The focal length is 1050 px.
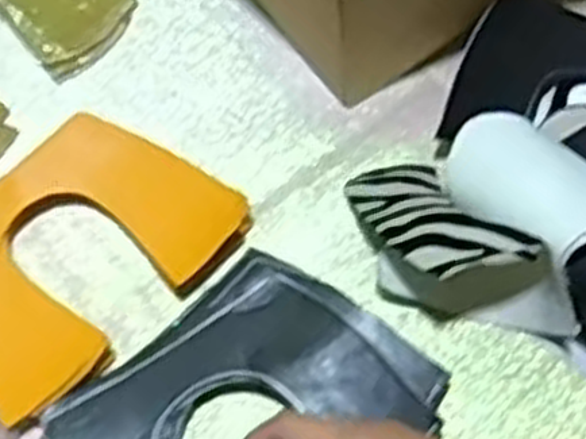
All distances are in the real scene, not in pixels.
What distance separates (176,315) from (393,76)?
189 millimetres

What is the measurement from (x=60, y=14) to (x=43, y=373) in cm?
23.4

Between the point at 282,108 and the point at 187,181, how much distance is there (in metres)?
0.081

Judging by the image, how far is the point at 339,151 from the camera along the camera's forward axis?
2.011ft

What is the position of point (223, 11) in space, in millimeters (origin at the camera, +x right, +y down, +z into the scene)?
(-44, -131, 669)

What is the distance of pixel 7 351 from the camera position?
22.20 inches

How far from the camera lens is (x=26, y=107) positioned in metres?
0.646

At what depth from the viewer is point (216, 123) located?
63.5 cm

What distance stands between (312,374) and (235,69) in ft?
0.684

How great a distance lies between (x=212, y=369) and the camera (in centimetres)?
55.2

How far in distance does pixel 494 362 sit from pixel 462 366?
1.8cm

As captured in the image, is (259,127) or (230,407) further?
(259,127)

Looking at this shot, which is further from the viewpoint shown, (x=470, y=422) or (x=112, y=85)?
(x=112, y=85)

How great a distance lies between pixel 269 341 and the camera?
55.3 centimetres

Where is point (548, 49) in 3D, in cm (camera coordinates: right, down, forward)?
(15.0, -10.0, 60.9)

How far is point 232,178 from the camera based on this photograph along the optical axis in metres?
0.622

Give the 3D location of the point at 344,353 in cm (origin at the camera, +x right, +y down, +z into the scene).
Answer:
(2.7, 7.0, 54.2)

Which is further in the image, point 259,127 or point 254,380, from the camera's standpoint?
point 259,127

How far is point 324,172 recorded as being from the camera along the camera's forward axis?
0.608 m

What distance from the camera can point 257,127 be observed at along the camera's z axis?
0.631m

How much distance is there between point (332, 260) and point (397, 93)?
11.4 centimetres
